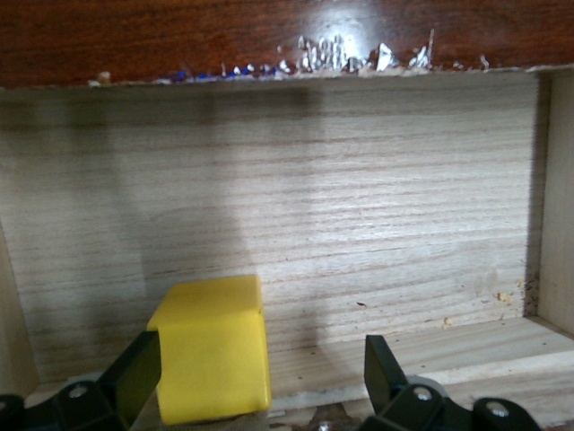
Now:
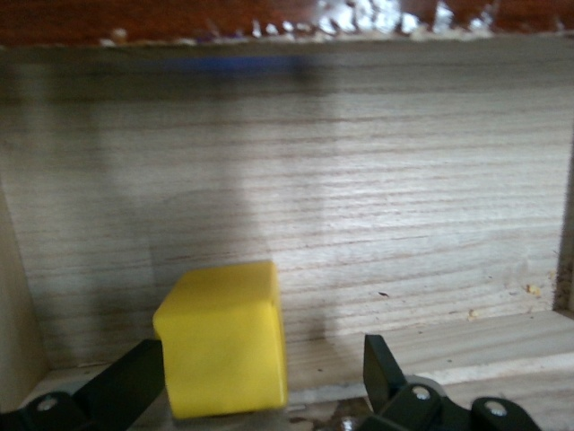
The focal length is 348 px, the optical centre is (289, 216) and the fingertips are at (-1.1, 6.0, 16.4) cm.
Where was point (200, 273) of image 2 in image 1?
[187, 286]
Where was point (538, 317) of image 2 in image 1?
[509, 323]
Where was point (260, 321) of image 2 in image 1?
[247, 329]
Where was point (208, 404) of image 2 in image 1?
[196, 409]
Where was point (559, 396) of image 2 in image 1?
[524, 397]
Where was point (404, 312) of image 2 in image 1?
[382, 321]
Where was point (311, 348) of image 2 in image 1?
[292, 357]
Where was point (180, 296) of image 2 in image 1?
[171, 307]
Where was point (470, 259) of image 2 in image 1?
[442, 269]
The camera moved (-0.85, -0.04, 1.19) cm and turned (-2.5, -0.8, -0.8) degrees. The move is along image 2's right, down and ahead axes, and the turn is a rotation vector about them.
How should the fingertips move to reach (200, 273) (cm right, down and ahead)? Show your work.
In image 1: (187, 286)
Lens distortion: small
Without the rotation = (187, 286) rotated by (2.5, 0.8, 0.8) degrees = (192, 269)
Disparity in x = 192 - 200 = -8 px, too small to triangulate
Depth by eye ~ 17.8 cm
Right of the camera = (x - centre x) * depth / focal length = (200 - 289) * 17.8 / 348 = -4.6 cm
Down from the camera = (y - centre y) * depth / focal length = (273 - 216) * 17.8 / 348 = 2.9 cm
From the fingertips = (right, down, depth) - fingertips = (-4.6, 2.9, 17.8) - (-1.1, 6.0, 16.4) = (-3.5, -3.1, 1.4) cm
Is that point where the fingertips would close? no
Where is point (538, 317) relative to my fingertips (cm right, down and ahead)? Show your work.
In image 1: (509, 323)
Lens distortion: small
Without the rotation = (509, 323) rotated by (2.5, 0.8, 0.8) degrees = (512, 311)
Disparity in x = 512 - 538 = -26 px
Pixels from centre = 512 - 289 = 223 px
Depth = (focal length * move right - pixels from centre * move ahead) / disparity = (348 * (-0.85) - 223 * 1.19) / (-26) = (-295.8 - 265.37) / (-26) = -561.17 / (-26) = 21.6 cm
Right of the camera ~ 15.7 cm
Down from the camera ~ 6.3 cm
From the fingertips = (right, down, depth) - fingertips = (15.7, 6.3, 21.6) - (-1.1, 6.0, 16.4) = (16.8, 0.3, 5.2) cm
Is that point where the fingertips would close? no
